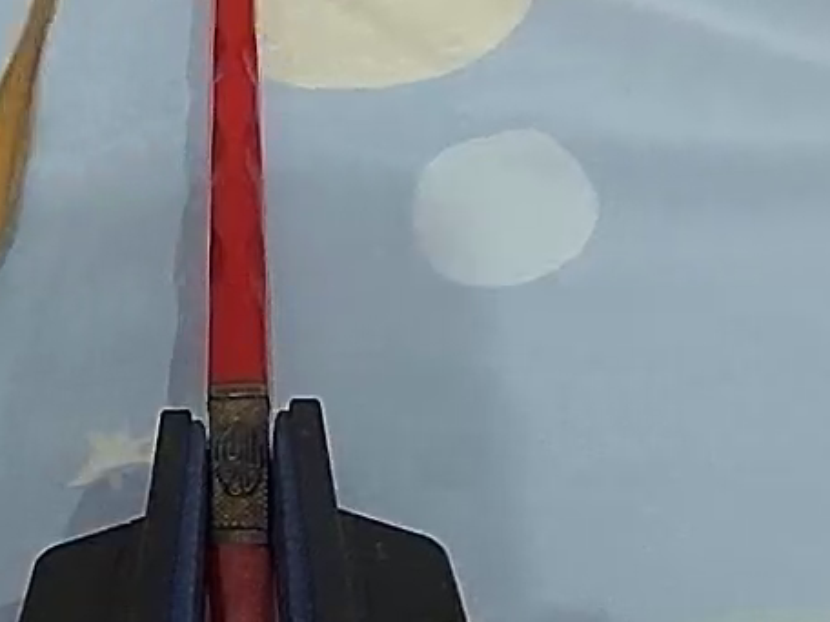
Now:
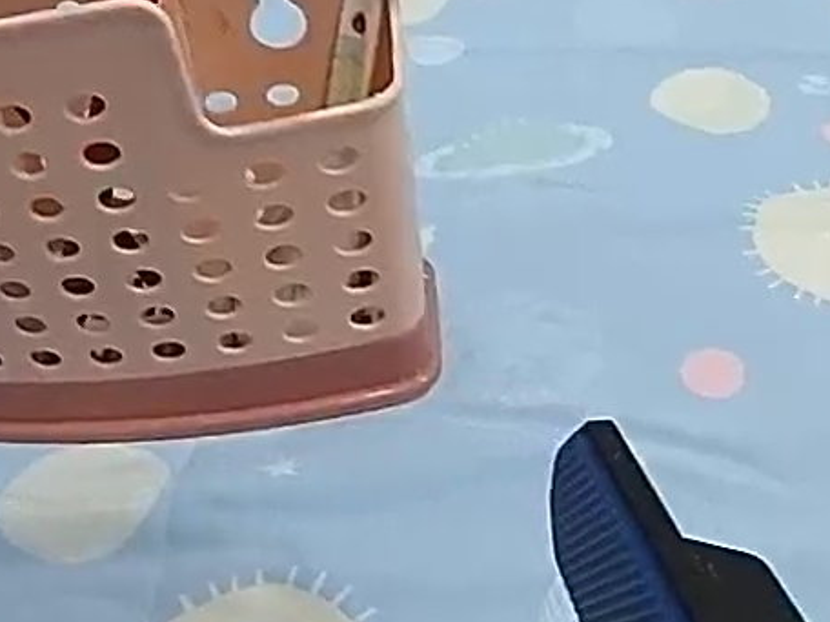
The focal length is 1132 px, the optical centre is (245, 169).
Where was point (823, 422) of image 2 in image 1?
out of view
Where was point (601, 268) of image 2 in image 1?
out of view
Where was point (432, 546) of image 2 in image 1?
out of view
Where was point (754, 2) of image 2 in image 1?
out of view
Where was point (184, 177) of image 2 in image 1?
out of view
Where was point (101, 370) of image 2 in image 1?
out of view
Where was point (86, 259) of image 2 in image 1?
out of view
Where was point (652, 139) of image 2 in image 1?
out of view
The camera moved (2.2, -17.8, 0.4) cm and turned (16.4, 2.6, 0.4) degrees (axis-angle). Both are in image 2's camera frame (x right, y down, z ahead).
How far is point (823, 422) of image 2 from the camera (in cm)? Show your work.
Match in image 1: out of view, so can't triangulate
Depth ~ 28.4 cm
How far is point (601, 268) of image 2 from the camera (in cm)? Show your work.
Match in image 1: out of view, so can't triangulate
Depth ~ 35.3 cm
